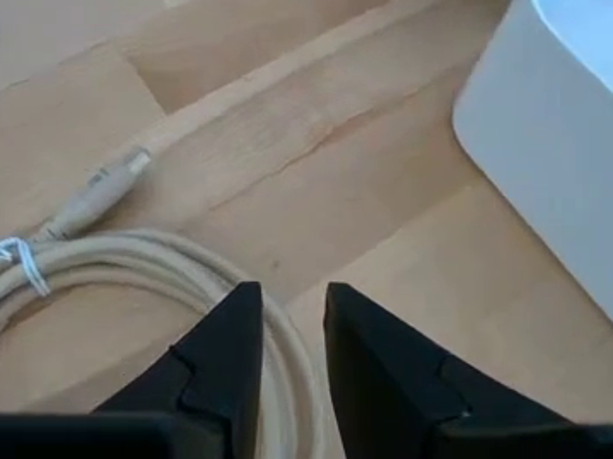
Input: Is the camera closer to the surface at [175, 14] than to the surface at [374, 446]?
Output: No.
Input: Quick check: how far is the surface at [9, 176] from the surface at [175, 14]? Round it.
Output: 4 in.
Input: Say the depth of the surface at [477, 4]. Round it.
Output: 11 in.
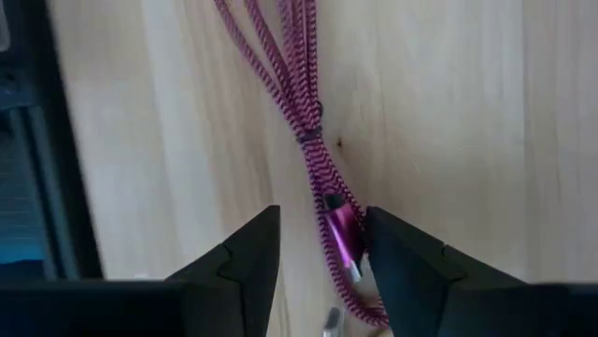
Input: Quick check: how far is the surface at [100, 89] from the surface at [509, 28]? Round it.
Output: 6 in.
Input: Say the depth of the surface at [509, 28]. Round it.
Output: 4 in.
